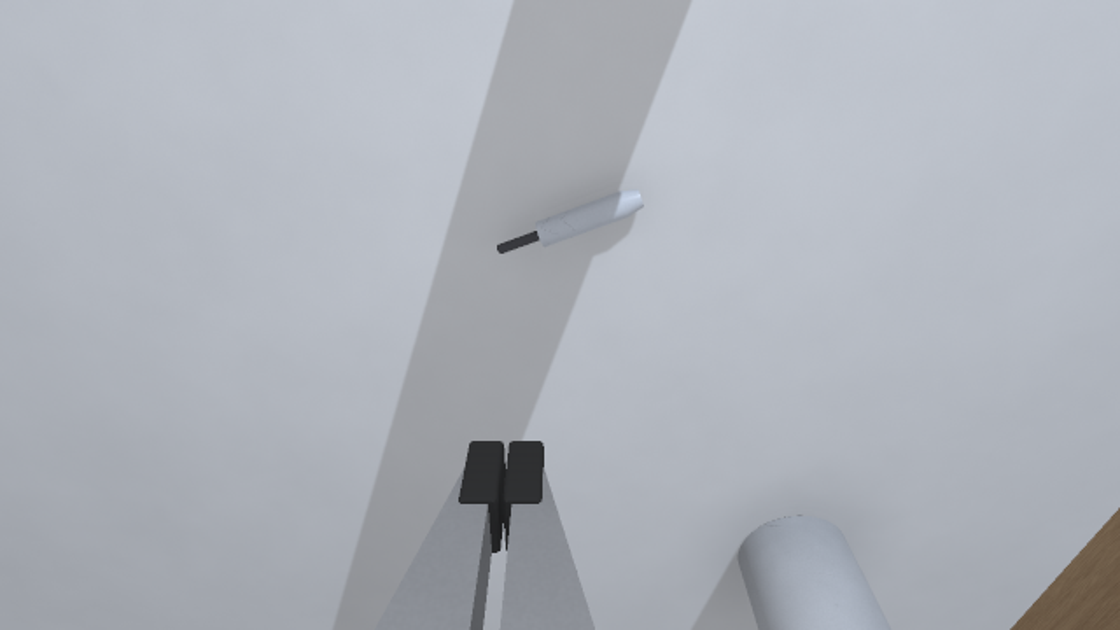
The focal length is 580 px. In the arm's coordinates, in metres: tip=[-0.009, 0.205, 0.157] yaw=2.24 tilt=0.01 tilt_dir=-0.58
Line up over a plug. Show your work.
Plug: pixel (580, 219)
Going straight down, the gripper lands at: (536, 237)
Error right in the image: about 0.017 m
Error up in the image: about 0.008 m
Image right, in the arm's axes = (cos(yaw), sin(yaw)) = (cos(2.24), sin(2.24)) = (-0.620, 0.784)
Image up, in the arm's axes = (-sin(yaw), cos(yaw)) = (-0.784, -0.620)
Move = error right * image right + error up * image up = 0.017 * (-0.620, 0.784) + 0.008 * (-0.784, -0.620) = (-0.017, 0.008) m
New position = tip + move = (-0.009, 0.205) + (-0.017, 0.008) = (-0.026, 0.213) m
Length of the move = sqrt((-0.017)^2 + 0.008^2) = 0.019 m
Lined up already (within 0.02 m)? 0.019 < 0.02, so yes
